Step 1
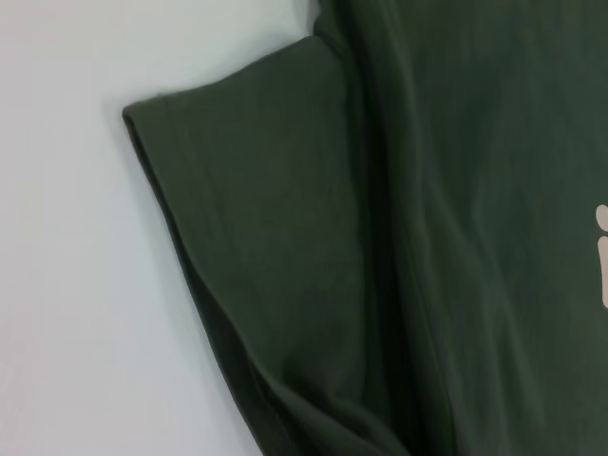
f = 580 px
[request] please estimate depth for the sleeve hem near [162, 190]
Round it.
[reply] 19 cm.
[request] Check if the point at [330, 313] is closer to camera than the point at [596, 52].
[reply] Yes.
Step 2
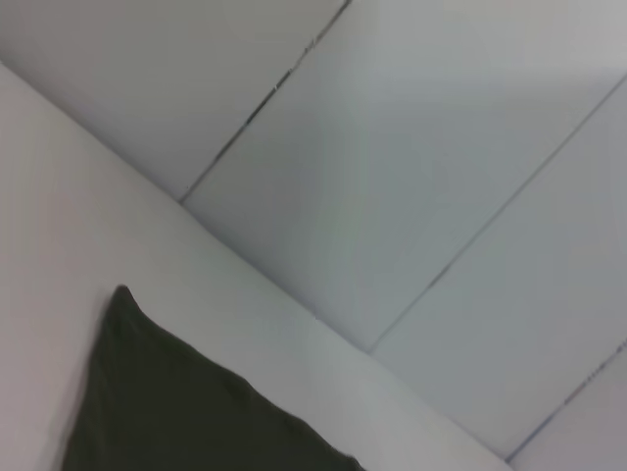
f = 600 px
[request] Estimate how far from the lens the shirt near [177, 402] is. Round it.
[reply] 41 cm.
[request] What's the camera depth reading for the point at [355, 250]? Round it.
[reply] 93 cm.
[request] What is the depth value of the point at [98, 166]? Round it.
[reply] 73 cm.
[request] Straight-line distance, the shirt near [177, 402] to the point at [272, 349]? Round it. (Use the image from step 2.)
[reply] 25 cm.
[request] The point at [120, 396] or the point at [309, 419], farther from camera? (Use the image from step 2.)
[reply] The point at [309, 419].
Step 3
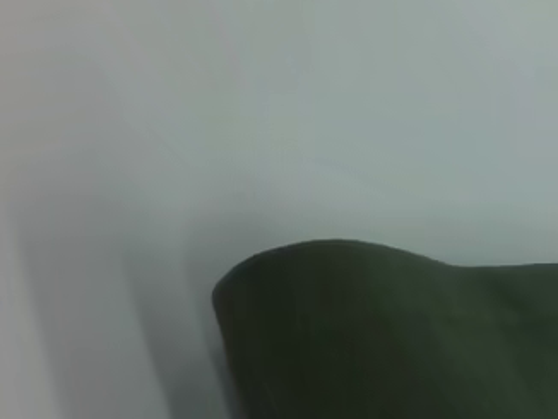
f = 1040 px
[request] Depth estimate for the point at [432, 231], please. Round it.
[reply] 30 cm.
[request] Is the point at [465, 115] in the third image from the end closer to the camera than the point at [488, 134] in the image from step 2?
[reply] Yes.
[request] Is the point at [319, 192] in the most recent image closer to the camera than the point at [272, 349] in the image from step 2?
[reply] Yes.
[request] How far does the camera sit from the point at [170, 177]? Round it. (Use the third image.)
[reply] 24 cm.
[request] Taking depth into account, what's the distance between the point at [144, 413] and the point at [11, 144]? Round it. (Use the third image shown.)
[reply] 6 cm.
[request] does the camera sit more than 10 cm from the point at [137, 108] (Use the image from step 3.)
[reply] Yes.
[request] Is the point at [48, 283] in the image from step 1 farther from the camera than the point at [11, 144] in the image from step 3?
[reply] No.
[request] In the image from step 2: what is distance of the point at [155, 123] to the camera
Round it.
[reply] 83 cm.
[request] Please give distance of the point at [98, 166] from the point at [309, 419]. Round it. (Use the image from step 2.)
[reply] 40 cm.
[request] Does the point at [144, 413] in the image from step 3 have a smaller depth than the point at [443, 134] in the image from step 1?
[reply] Yes.
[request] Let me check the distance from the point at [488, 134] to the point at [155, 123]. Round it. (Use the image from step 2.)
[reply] 49 cm.
